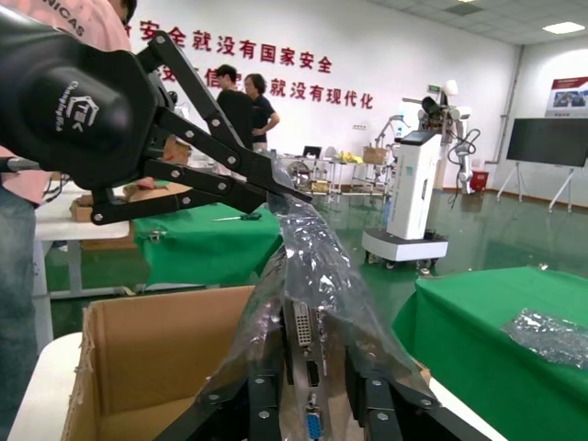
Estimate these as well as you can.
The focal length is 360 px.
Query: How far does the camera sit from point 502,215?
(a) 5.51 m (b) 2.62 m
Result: a
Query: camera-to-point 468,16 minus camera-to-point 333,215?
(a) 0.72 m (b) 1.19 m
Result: b
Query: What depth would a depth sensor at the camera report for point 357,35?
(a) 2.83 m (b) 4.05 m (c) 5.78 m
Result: c
